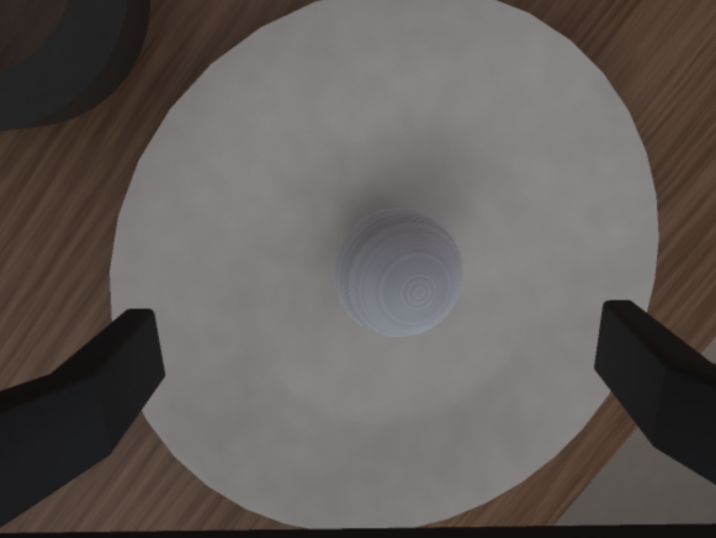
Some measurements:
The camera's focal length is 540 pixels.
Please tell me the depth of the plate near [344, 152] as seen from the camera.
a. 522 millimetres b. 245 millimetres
b
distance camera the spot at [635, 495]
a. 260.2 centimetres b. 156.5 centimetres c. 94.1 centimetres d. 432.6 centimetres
b
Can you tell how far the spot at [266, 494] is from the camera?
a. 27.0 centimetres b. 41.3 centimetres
a
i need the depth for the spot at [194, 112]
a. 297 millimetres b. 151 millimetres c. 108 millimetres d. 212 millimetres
d
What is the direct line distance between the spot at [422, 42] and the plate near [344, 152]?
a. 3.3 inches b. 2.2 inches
b
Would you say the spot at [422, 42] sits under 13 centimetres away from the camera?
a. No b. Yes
a
